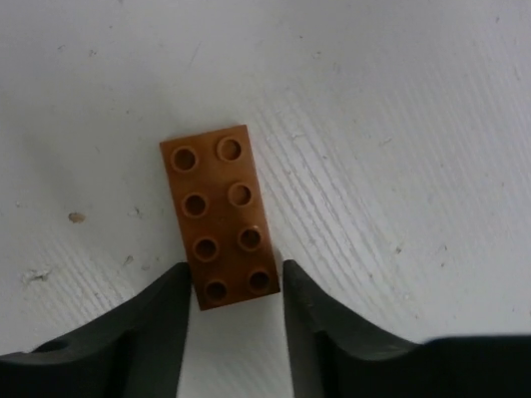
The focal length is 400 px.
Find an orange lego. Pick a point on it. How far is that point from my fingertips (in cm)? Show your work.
Where the fingertips would meet: at (236, 270), depth ≈ 14.9 cm
Orange lego: at (210, 167), depth ≈ 13.8 cm
Forward = object depth − fingertip depth = 13.8 − 14.9 = -1.1 cm
Right of the fingertips ≈ -0.9 cm
Down from the fingertips ≈ -3.7 cm
Distance = √(forward² + right² + down²) = √((-1.1)² + (-0.9)² + (-3.7)²) = 4.0 cm
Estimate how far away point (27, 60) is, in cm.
13.4
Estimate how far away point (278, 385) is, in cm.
16.4
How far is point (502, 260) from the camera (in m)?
0.167
